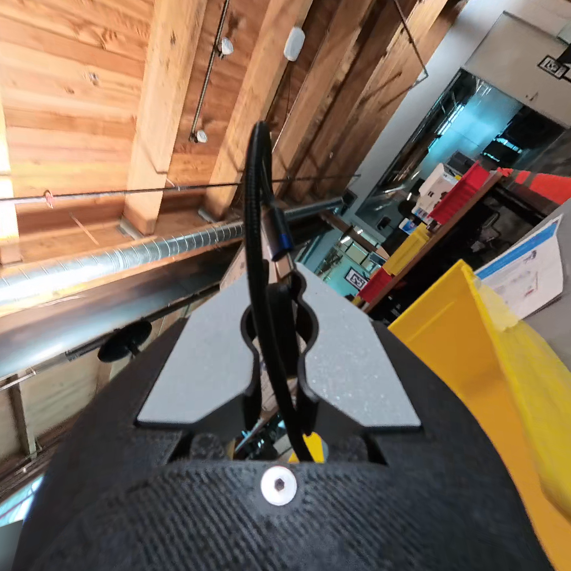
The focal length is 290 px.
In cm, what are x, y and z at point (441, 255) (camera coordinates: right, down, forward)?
(93.8, -17.8, 172.6)

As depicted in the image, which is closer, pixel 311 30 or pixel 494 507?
pixel 494 507

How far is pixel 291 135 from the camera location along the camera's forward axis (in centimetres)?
453.3

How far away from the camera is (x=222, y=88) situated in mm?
3195

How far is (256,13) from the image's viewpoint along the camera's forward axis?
9.524 feet

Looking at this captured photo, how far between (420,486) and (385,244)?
308.2 centimetres

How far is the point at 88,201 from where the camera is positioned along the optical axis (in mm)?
2875

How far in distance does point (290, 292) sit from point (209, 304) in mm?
34

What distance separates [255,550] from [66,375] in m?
5.911

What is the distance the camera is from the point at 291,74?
389.7 cm

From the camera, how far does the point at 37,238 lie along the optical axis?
2706mm

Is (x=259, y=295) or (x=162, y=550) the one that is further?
(x=259, y=295)

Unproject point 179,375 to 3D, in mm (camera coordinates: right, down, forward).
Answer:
(-27, 24, 74)

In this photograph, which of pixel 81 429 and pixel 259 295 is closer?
pixel 81 429

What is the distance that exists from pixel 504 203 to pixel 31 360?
135.59 inches

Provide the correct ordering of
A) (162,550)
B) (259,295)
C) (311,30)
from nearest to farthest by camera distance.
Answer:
(162,550) → (259,295) → (311,30)

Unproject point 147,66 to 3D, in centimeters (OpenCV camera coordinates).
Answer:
(-115.5, -184.5, 240.9)

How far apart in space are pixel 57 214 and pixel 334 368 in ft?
11.505

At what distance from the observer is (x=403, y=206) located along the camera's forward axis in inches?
135.22

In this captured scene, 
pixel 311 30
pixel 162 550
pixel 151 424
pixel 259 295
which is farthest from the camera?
pixel 311 30

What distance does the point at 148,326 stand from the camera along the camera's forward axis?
2.172m

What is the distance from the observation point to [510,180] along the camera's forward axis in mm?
2508
